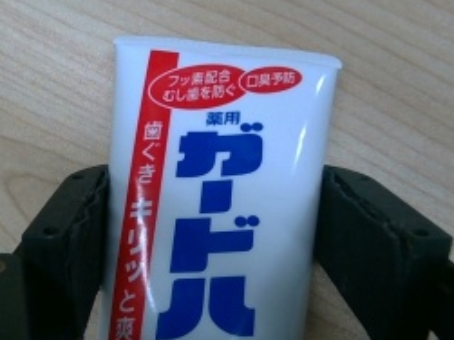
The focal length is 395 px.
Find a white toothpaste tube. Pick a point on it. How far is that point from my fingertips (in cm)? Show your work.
Where the fingertips would meet: at (211, 190), depth: about 11.2 cm
White toothpaste tube: at (223, 223), depth: about 8.0 cm
Forward = object depth - fingertip depth = 8.0 - 11.2 = -3.2 cm
Right of the fingertips: about 0.0 cm
Down from the fingertips: about 0.5 cm
Straight-line distance = sqrt(forward^2 + right^2 + down^2) = sqrt((-3.2)^2 + 0.0^2 + 0.5^2) = 3.2 cm
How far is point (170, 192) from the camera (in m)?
0.08
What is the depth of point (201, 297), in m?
0.08
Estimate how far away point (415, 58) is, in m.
0.11
